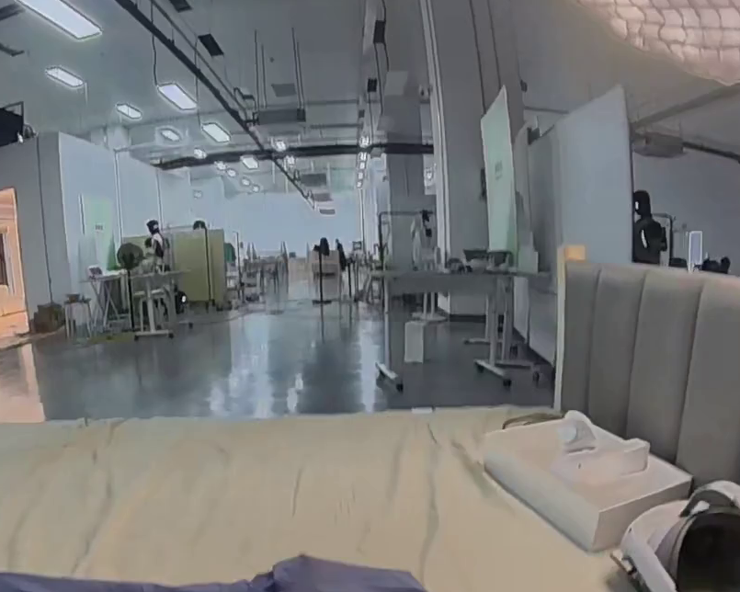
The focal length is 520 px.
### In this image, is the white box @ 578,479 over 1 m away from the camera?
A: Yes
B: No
B

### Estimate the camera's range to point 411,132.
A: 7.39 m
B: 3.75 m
A

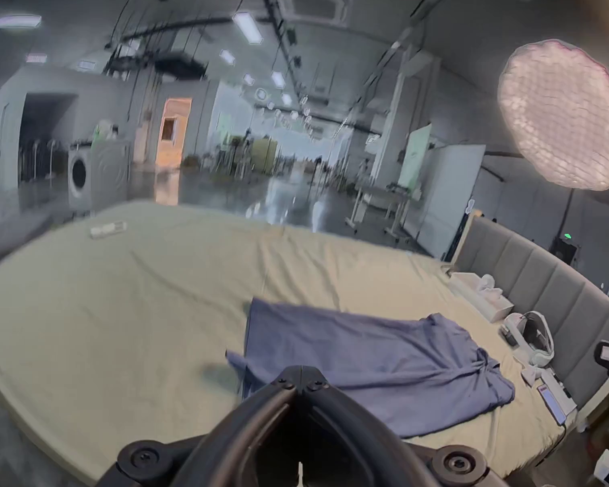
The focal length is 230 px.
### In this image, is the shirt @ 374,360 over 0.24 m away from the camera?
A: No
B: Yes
B

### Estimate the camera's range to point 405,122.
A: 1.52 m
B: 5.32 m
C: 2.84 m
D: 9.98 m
B

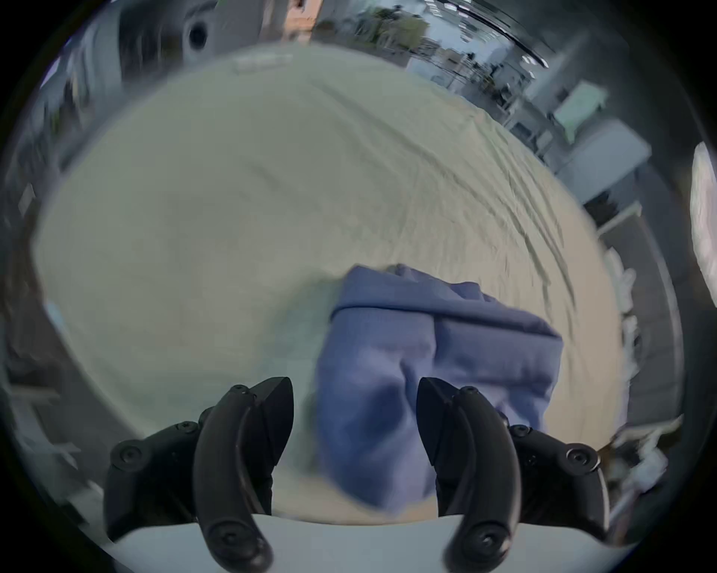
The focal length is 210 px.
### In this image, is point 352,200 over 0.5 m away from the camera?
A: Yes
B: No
B

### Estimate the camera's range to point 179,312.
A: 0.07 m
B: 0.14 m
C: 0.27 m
B

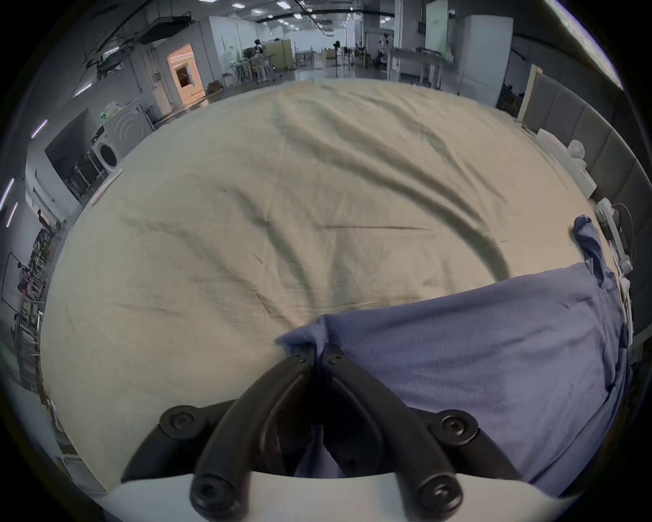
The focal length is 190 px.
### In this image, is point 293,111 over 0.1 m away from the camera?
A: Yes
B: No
A

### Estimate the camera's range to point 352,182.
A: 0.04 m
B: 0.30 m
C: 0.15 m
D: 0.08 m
C

